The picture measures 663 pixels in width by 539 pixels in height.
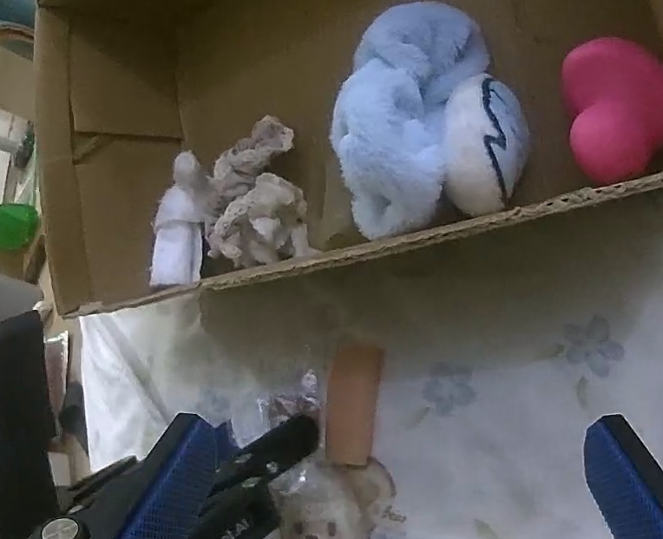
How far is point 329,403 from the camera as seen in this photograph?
0.771 feet

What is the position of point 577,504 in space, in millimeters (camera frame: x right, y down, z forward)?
(84, 83, 159)

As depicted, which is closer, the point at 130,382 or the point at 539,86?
the point at 539,86

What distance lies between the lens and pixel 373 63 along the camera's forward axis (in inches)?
7.39

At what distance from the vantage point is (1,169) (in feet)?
8.062

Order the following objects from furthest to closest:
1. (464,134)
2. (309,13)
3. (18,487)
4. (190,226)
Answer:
(190,226) → (309,13) → (464,134) → (18,487)

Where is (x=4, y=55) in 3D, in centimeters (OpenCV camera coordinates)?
(-58.0, -36.5, 75.0)

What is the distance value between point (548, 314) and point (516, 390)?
31 mm

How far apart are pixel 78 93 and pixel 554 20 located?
0.247 m

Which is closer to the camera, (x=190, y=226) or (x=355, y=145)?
(x=355, y=145)

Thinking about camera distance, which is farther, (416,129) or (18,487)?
(416,129)

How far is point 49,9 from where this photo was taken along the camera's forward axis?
0.252 metres

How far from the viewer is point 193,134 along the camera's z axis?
32.0 centimetres

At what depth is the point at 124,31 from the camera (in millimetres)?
295

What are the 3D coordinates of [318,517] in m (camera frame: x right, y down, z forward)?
(-0.009, 0.112, 0.225)

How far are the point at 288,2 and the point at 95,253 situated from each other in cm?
16.9

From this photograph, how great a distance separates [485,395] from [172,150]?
9.31 inches

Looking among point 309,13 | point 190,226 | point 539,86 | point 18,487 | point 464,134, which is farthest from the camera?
point 190,226

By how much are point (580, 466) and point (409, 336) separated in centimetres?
8.9

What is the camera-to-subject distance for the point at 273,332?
0.268 m

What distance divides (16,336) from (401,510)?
158 mm

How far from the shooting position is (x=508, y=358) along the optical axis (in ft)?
0.629

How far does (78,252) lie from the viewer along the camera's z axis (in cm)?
25.8
